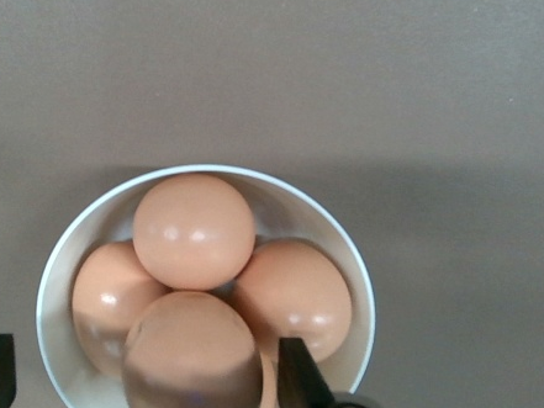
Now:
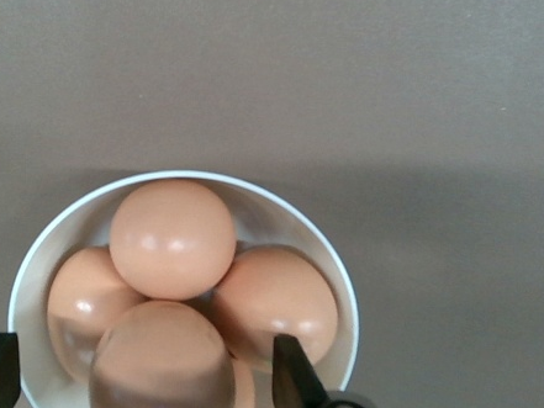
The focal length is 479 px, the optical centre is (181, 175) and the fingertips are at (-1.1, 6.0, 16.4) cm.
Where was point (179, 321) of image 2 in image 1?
[205, 310]
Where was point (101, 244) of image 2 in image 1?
[123, 239]
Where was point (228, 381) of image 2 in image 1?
[257, 367]
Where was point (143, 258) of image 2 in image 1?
[166, 250]
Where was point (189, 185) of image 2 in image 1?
[208, 179]
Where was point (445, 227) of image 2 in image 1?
[456, 217]
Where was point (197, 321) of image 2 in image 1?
[223, 309]
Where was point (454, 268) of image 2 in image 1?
[465, 257]
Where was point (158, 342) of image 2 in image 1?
[185, 331]
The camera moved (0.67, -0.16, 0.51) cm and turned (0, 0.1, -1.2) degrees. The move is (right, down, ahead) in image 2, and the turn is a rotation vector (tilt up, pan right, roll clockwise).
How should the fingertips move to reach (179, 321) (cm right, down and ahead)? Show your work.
Match in image 1: (205, 310)
Lens distortion: small
Corrected for the turn = (205, 310) rotated by (0, -0.1, 1.2) degrees = (201, 310)
Disparity in x = 201 - 179 = 22 px
Pixels from centre = 201 - 181 = 20 px
Depth = (focal length · move right - pixels from centre · move ahead) / disparity = (479 · 0.67 - 20 · 0.51) / 22 = (320.93 - 10.2) / 22 = 310.73 / 22 = 14.1 cm
Right of the camera = (x - centre x) · depth / focal length = (179 - 181) · 14.1 / 479 = -0.1 cm
Down from the camera = (y - centre y) · depth / focal length = (321 - 175) · 14.1 / 479 = 4.3 cm
From the fingertips = (right, down, depth) - fingertips = (-0.1, 4.3, 14.1) - (-1.1, 6.0, 16.4) = (1.0, -1.7, -2.3) cm
Would the fingertips close on that exact spot? no
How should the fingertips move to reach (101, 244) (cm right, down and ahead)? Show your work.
Match in image 1: (123, 239)
Lens distortion: small
Corrected for the turn = (123, 239) rotated by (0, -0.1, 1.2) degrees = (121, 238)
Disparity in x = 121 - 101 = 20 px
Pixels from centre = 121 - 181 = -60 px
Depth = (focal length · move right - pixels from centre · move ahead) / disparity = (479 · 0.67 - (-60) · 0.51) / 20 = (320.93 - (-30.6)) / 20 = 351.53 / 20 = 17.6 cm
Right of the camera = (x - centre x) · depth / focal length = (101 - 181) · 17.6 / 479 = -2.9 cm
Down from the camera = (y - centre y) · depth / focal length = (244 - 175) · 17.6 / 479 = 2.5 cm
From the fingertips = (right, down, depth) - fingertips = (-2.9, 2.5, 17.6) - (-1.1, 6.0, 16.4) = (-1.8, -3.5, 1.2) cm
Would the fingertips close on that exact spot? no
